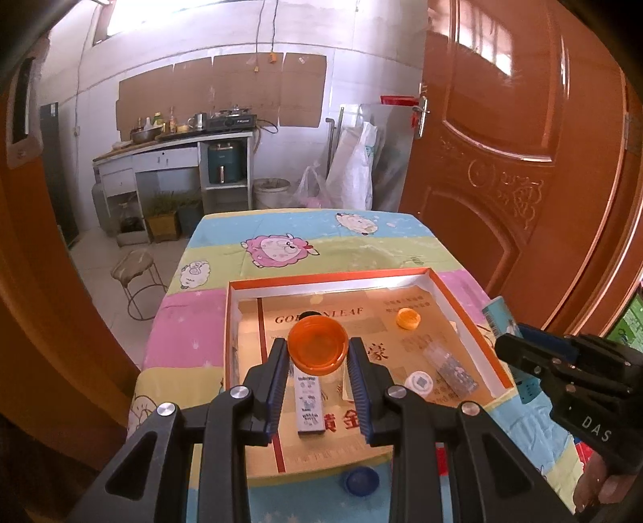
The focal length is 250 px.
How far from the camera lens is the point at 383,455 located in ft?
0.584

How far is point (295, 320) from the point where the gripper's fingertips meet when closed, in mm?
170

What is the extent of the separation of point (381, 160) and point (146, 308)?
5.589 ft

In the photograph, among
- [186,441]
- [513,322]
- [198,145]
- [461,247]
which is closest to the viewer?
[186,441]

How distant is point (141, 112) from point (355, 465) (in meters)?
2.424

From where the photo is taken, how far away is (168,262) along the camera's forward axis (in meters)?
1.400

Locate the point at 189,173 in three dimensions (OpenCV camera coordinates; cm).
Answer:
(-98.0, -80.5, 154.6)

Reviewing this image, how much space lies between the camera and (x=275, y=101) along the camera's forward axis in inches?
60.57

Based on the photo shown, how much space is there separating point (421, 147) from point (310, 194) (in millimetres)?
636

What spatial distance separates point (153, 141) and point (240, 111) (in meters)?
0.604

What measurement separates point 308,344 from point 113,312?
1.487m

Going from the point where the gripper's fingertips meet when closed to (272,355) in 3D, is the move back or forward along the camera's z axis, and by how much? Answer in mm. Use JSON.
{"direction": "back", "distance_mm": 28}

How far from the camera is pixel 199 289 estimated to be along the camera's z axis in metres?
0.330

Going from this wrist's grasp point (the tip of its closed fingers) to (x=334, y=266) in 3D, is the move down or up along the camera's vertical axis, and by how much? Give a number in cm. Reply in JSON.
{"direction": "up", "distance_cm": 5.8}

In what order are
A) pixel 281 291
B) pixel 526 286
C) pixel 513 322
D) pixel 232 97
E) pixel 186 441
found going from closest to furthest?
1. pixel 186 441
2. pixel 513 322
3. pixel 281 291
4. pixel 526 286
5. pixel 232 97

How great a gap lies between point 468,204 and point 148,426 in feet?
2.859

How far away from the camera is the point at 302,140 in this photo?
69.14 inches

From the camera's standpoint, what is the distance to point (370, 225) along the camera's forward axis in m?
0.539

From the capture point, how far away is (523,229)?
472 mm

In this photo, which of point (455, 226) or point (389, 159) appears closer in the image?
point (455, 226)

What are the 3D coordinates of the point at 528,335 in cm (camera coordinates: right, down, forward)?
(15.2, 4.0, 12.8)

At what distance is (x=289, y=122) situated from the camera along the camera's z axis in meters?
1.672

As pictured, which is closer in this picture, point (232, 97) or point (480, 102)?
point (480, 102)

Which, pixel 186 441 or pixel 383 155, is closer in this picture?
pixel 186 441

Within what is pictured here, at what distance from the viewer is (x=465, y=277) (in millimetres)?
418

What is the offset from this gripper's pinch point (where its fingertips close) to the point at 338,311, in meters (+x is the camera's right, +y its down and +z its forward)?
(0.025, 0.005, 0.186)

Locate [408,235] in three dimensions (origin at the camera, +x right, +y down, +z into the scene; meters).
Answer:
(0.199, -0.102, 0.521)
